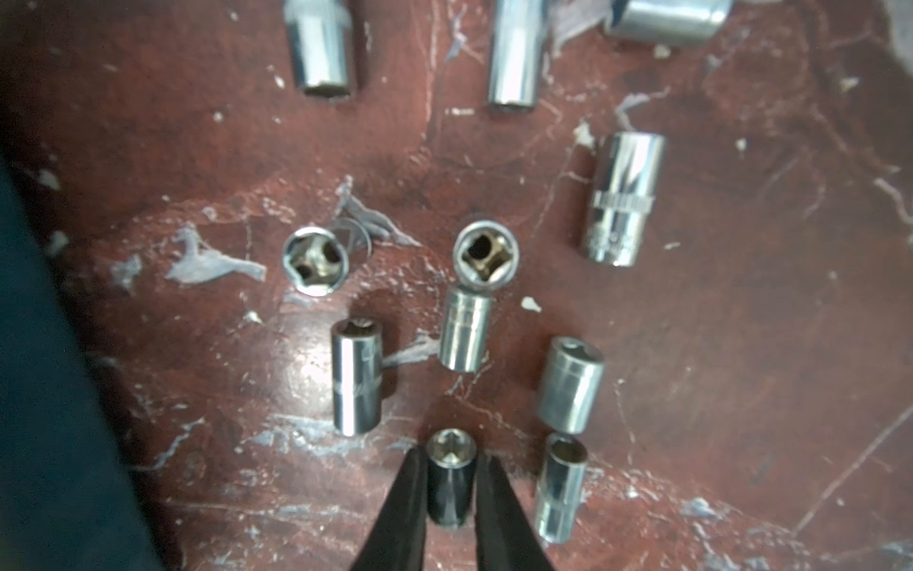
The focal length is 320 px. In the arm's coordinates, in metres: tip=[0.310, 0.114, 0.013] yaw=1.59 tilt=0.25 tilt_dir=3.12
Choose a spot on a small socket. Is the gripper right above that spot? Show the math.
Small socket: pixel (486, 248)
Spot straight below the gripper: (451, 463)
Offset right in the picture ≈ 0.006 m
Offset up in the picture ≈ 0.063 m
Picture right, in the arm's axes = (cos(yaw), sin(yaw)) = (cos(1.59), sin(1.59)) = (-0.019, 1.000)
Picture up, in the arm's axes = (-sin(yaw), cos(yaw)) = (-1.000, -0.019)
Move = offset right × picture right + offset up × picture up = 0.006 × (-0.019, 1.000) + 0.063 × (-1.000, -0.019) = (-0.063, 0.005) m
Goal = tip + move = (0.310, 0.114) + (-0.063, 0.005) = (0.247, 0.119) m
Distance to move = √((-0.063)² + 0.005²) = 0.063 m
Lined up (within 0.02 m)? 0.063 ≥ 0.02, so no
